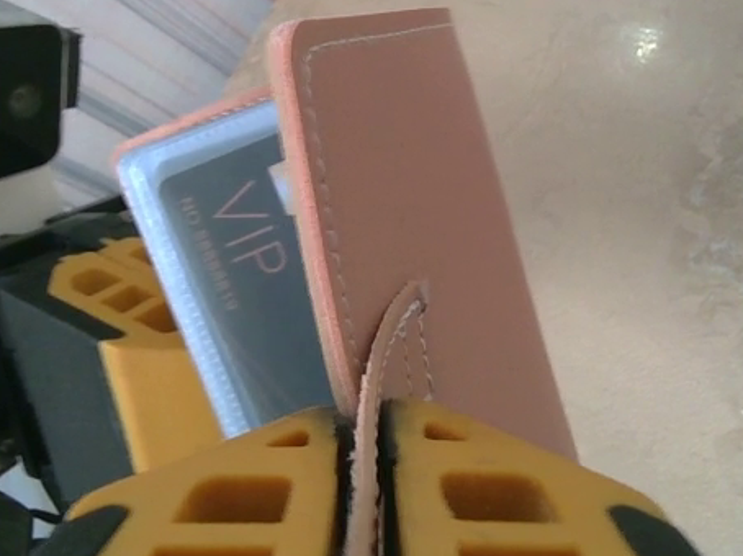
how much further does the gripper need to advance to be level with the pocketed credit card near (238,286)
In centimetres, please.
About 2.8 centimetres.

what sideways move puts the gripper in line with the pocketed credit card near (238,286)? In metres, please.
0.024 metres left.

